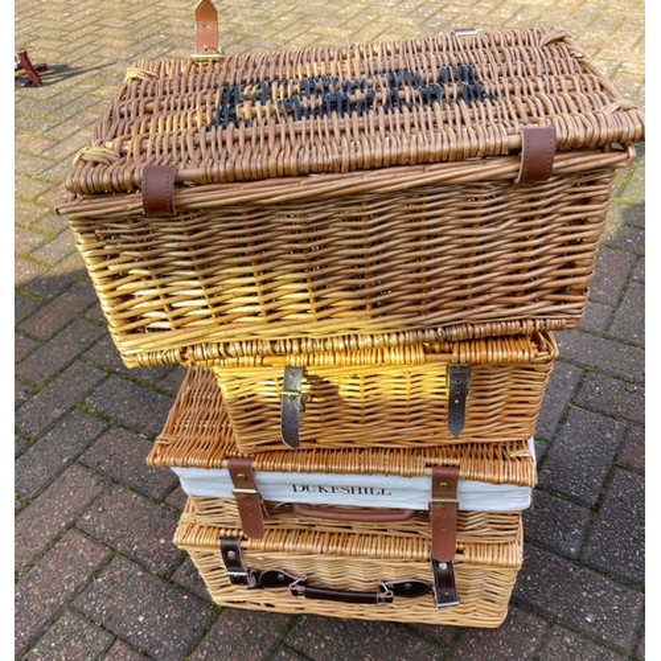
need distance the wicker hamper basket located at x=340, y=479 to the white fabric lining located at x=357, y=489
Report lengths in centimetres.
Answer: 2.6
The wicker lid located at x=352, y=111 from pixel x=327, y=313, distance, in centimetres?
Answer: 19.8
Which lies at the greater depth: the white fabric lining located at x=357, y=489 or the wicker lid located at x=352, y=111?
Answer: white fabric lining
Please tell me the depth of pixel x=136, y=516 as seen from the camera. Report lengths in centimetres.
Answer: 136.7
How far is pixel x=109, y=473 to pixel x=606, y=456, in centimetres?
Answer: 72.1
